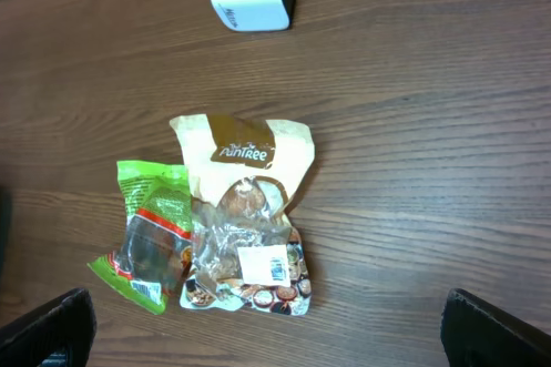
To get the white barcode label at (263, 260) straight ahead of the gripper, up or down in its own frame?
Down
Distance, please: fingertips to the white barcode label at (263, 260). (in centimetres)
26.1 centimetres
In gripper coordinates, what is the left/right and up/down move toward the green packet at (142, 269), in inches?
Left by 5.3 inches, down by 7.1 inches
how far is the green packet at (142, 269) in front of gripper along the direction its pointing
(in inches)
9.2 inches
